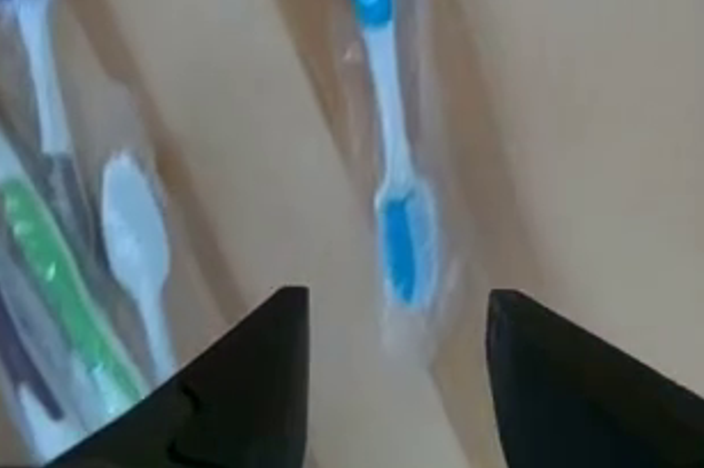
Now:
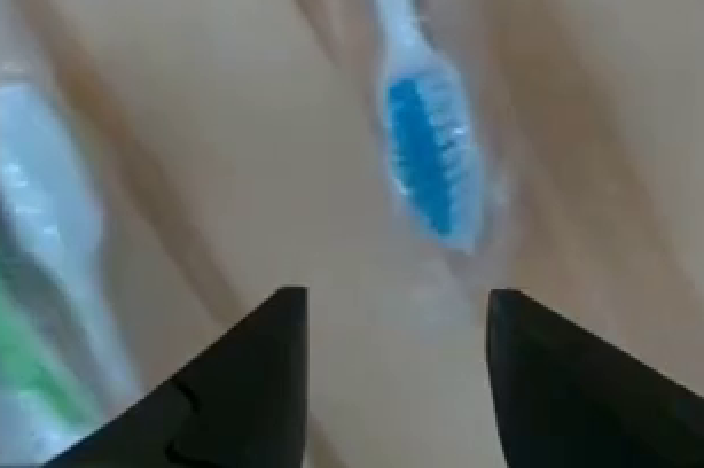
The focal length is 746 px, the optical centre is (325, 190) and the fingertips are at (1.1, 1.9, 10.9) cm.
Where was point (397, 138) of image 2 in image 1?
[387, 238]
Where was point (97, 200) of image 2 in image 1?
[168, 245]
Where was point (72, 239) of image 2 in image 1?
[147, 271]
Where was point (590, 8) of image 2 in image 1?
[526, 168]
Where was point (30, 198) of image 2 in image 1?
[123, 238]
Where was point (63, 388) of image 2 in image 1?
[126, 373]
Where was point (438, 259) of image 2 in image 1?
[402, 319]
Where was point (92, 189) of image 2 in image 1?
[166, 237]
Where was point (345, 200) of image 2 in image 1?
[342, 269]
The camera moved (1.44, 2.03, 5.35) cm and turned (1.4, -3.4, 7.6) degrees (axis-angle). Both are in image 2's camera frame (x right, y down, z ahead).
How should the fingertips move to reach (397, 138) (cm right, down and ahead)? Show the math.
Match in image 1: (387, 238)
Lens distortion: small
Without the rotation = (387, 238) rotated by (-1.4, 3.4, -7.6) degrees = (439, 245)
Parallax in y = 245 - 138 = 107 px
Pixels from centre = 245 - 190 = 55 px
Depth = (focal length × move down - pixels from centre × move ahead) / parallax = (746 × 2.03 - 55 × 5.35) / 107 = (1514.38 - 294.25) / 107 = 1220.13 / 107 = 11.4 cm
Right of the camera = (x - centre x) × depth / focal length = (397 - 325) × 11.4 / 746 = 1.1 cm
Down from the camera = (y - centre y) × depth / focal length = (138 - 190) × 11.4 / 746 = -0.8 cm
Offset = (right, down, depth) - fingertips = (1.1, -0.8, 11.4) - (1.1, 1.9, 10.9) = (0.0, -2.7, 0.5) cm
Between the fingers? no
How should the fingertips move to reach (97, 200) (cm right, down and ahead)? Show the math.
Match in image 1: (168, 245)
Lens distortion: small
Without the rotation = (168, 245) rotated by (-1.4, 3.4, -7.6) degrees = (223, 280)
Parallax in x = 223 - 97 = 126 px
Pixels from centre = 223 - 325 = -102 px
Depth = (focal length × move right - pixels from centre × move ahead) / parallax = (746 × 1.44 - (-102) × 5.35) / 126 = (1074.24 - (-545.7)) / 126 = 1619.94 / 126 = 12.9 cm
Right of the camera = (x - centre x) × depth / focal length = (97 - 325) × 12.9 / 746 = -3.9 cm
Down from the camera = (y - centre y) × depth / focal length = (200 - 190) × 12.9 / 746 = 0.2 cm
Offset = (right, down, depth) - fingertips = (-3.9, 0.2, 12.9) - (1.1, 1.9, 10.9) = (-5.0, -1.7, 2.0) cm
Between the fingers? no
